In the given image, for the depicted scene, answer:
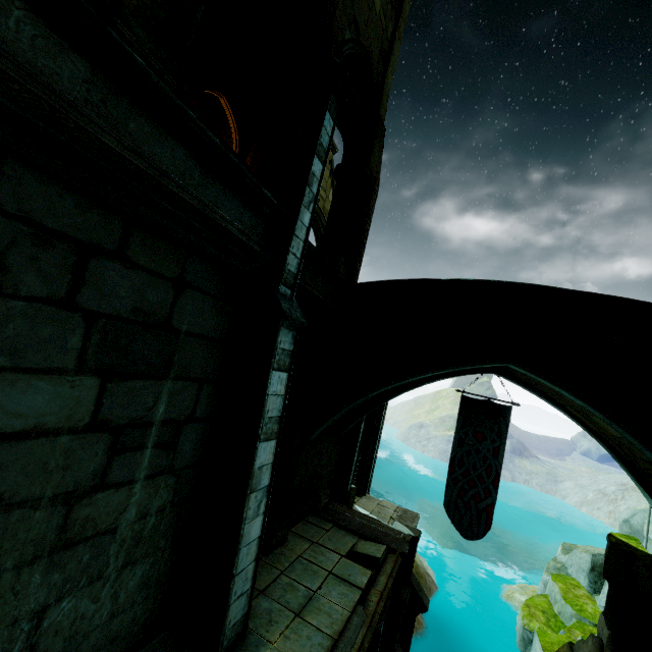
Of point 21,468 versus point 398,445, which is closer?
point 21,468

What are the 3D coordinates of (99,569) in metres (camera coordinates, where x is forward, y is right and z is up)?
(3.81, -2.65, -2.85)

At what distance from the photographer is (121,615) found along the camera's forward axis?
4.20m

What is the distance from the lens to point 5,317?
2680 mm

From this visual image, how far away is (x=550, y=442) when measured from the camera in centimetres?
7288

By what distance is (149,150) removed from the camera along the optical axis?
136 inches

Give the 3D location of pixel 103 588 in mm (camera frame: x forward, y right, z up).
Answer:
(3895, -2659, -3134)

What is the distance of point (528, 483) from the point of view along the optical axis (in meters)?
49.2

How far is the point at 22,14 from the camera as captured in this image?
96.1 inches

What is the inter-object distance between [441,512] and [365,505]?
35.8 metres

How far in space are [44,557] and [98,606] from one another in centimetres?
121

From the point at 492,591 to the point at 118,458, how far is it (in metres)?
24.7

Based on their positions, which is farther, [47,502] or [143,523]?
[143,523]

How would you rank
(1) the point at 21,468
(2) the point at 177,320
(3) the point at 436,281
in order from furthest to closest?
(3) the point at 436,281, (2) the point at 177,320, (1) the point at 21,468

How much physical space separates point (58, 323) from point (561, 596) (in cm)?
2112

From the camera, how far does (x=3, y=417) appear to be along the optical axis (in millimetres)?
2775

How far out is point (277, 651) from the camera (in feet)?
16.7

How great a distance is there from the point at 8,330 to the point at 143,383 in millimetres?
1442

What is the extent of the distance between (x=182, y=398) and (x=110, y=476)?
1.16m

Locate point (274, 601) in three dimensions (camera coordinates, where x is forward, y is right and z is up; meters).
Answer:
(6.08, -0.96, -5.14)

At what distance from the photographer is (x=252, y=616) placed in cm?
562

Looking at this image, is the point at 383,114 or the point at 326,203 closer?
the point at 383,114

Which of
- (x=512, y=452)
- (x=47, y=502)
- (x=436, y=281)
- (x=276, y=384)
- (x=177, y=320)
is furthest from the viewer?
(x=512, y=452)
